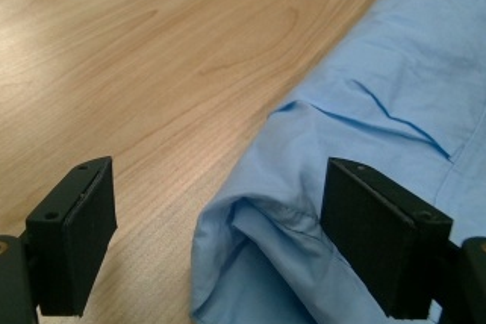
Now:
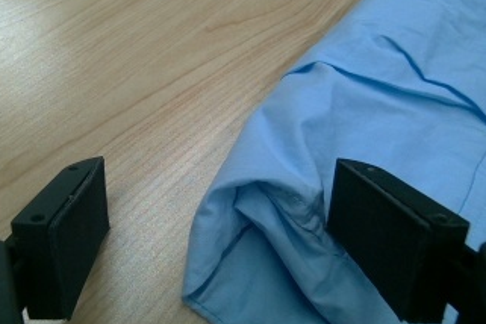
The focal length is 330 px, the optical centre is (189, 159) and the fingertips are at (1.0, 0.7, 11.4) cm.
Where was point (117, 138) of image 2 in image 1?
[123, 172]
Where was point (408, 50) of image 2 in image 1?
[374, 92]
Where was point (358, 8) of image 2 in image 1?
[332, 54]
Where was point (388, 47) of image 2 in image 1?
[357, 89]
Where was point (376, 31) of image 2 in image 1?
[347, 75]
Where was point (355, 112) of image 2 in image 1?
[333, 144]
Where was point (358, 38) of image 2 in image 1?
[332, 81]
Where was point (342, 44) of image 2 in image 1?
[319, 86]
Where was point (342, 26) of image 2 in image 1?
[319, 71]
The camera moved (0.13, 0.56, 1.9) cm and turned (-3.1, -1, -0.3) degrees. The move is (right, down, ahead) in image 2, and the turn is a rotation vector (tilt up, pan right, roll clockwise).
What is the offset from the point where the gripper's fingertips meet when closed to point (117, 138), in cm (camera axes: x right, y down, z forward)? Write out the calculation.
Match in image 1: (123, 172)
Lens distortion: small
With the camera's turn undone = (123, 172) rotated by (3.1, 1, 0.3) degrees = (129, 154)
Parallax in y = 154 − 138 = 16 px
Pixels from centre = 154 − 159 = -5 px
Depth = (focal length × move down − pixels from centre × move ahead) ÷ parallax = (330 × 0.56 − (-5) × 1.9) ÷ 16 = (184.8 − (-9.5)) ÷ 16 = 194.3 ÷ 16 = 12.1 cm
Right of the camera = (x − centre x) × depth ÷ focal length = (117 − 189) × 12.1 ÷ 330 = -2.6 cm
Down from the camera = (y − centre y) × depth ÷ focal length = (138 − 159) × 12.1 ÷ 330 = -0.8 cm
From the fingertips = (right, down, depth) − fingertips = (-2.6, -0.8, 12.1) − (1.0, 0.7, 11.4) = (-3.6, -1.5, 0.7) cm
Between the fingers? maybe
